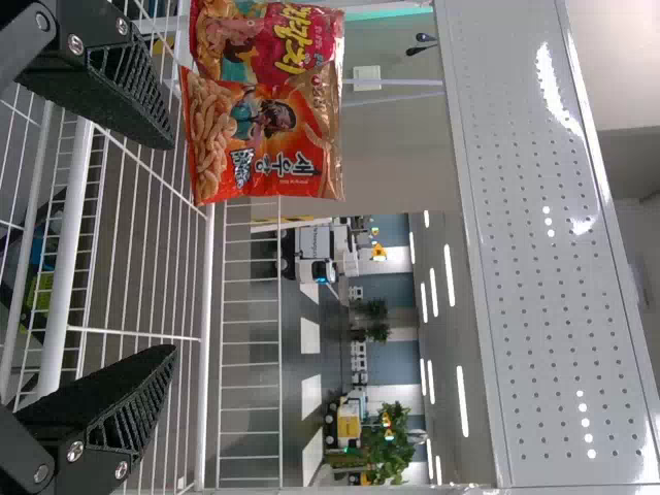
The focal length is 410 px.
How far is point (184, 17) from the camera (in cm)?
64.9
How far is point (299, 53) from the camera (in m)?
0.54
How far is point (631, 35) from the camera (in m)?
1.67
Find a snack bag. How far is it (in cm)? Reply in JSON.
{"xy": [262, 139], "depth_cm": 52.7}
